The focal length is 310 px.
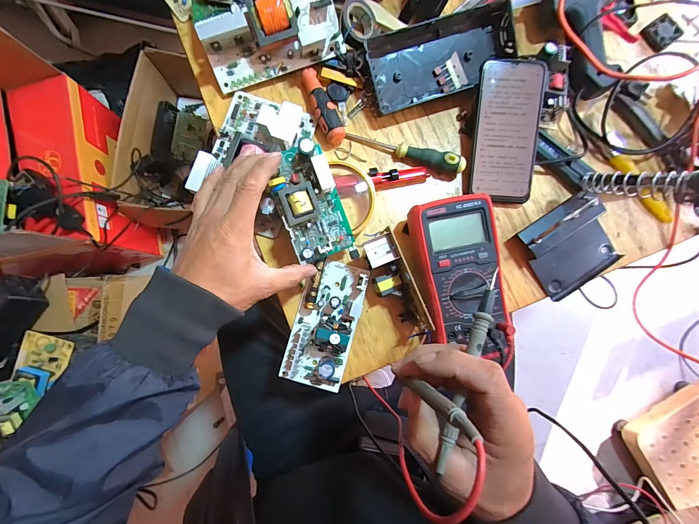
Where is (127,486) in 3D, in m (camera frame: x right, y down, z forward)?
(-0.172, 0.174, 0.239)

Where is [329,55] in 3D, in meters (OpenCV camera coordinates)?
(-0.025, -0.259, 0.388)

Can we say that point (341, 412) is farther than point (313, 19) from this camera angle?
Yes

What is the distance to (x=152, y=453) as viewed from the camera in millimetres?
250

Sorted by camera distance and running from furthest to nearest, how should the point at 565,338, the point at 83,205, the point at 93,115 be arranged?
the point at 565,338 > the point at 93,115 > the point at 83,205

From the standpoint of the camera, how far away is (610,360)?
0.936 meters

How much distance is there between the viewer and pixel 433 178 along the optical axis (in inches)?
15.62

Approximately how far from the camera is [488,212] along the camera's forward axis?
34.0cm

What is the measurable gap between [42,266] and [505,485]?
47.28 inches

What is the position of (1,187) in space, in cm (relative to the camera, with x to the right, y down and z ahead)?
(-64.4, -13.7, 57.3)

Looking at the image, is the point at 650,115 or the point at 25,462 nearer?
the point at 25,462

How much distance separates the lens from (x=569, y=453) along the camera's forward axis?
36.95 inches

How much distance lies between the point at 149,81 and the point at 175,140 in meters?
0.147

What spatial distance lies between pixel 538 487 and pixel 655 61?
0.550 m

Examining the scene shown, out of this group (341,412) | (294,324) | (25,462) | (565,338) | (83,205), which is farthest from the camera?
(565,338)

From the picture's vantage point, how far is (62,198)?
2.053 ft

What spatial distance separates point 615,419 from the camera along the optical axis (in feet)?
3.047

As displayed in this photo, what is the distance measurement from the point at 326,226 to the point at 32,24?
4.814ft

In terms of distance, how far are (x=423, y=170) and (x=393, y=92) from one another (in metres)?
0.105

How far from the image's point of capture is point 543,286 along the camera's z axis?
387 millimetres

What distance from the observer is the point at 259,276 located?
28.3cm

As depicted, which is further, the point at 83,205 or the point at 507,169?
the point at 83,205

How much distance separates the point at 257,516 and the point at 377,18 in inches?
22.20
